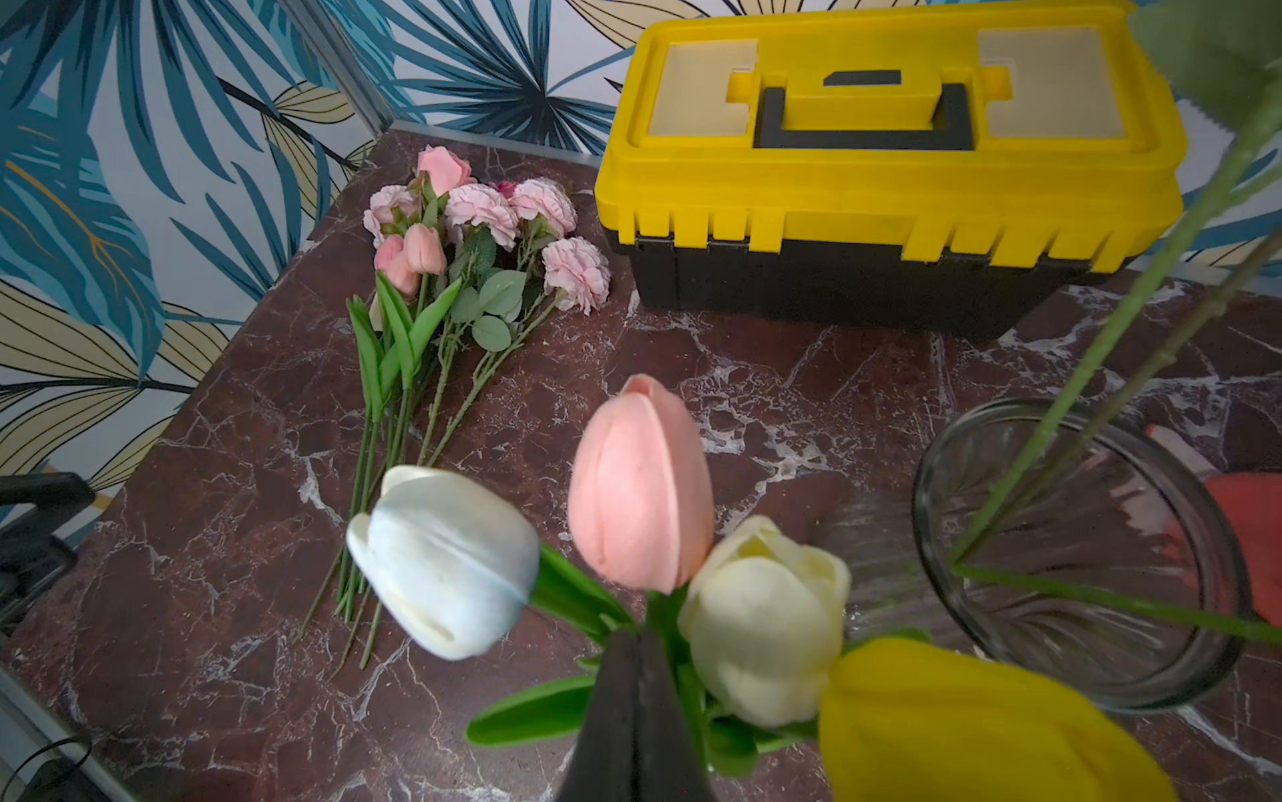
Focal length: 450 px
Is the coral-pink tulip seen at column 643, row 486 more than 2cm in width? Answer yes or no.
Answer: Yes.
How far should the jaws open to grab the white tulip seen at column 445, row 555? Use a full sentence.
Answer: In reality, the white tulip seen at column 445, row 555 is 3.9cm wide.
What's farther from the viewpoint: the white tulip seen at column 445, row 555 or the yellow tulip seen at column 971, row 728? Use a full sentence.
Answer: Of the pair the white tulip seen at column 445, row 555 and the yellow tulip seen at column 971, row 728, the one farther out is the white tulip.
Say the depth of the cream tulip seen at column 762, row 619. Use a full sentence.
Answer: The estimated depth of the cream tulip seen at column 762, row 619 from the camera is 8.6cm.
